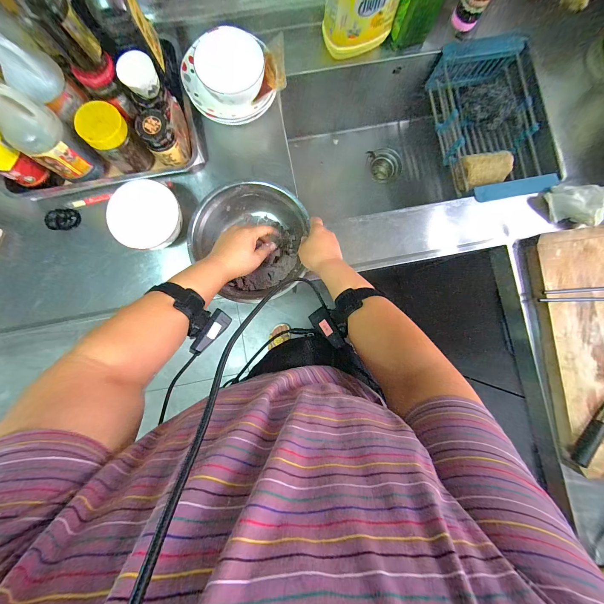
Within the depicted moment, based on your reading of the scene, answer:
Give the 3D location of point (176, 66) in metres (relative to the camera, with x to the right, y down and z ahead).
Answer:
(-0.265, -0.498, 0.548)

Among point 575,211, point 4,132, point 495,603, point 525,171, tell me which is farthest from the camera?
point 525,171

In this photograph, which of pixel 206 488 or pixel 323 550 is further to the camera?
pixel 206 488

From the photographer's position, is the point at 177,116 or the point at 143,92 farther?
the point at 177,116

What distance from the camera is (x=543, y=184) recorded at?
0.598 meters

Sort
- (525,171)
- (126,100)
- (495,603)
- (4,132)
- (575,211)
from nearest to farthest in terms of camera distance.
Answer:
(495,603), (4,132), (126,100), (575,211), (525,171)

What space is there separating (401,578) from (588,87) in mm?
1098

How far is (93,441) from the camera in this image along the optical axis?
199 mm

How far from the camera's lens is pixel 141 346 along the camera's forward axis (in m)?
0.285

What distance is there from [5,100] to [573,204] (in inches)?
41.16

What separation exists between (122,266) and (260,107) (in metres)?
0.446

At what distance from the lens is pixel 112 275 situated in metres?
0.556

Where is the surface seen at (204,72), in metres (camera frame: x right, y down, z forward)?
(-0.186, -0.437, 0.495)

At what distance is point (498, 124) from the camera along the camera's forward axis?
65.2 centimetres

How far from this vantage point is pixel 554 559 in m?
0.150

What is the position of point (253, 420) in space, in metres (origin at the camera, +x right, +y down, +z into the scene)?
(-0.039, 0.096, 0.210)

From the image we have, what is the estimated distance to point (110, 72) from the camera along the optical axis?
449mm

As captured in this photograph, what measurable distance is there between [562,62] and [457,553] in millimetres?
1074

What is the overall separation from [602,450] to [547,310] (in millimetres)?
299

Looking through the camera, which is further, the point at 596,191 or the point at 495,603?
the point at 596,191

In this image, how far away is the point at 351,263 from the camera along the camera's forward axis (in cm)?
56.8

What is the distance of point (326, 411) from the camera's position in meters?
0.227

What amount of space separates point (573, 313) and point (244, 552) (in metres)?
0.740
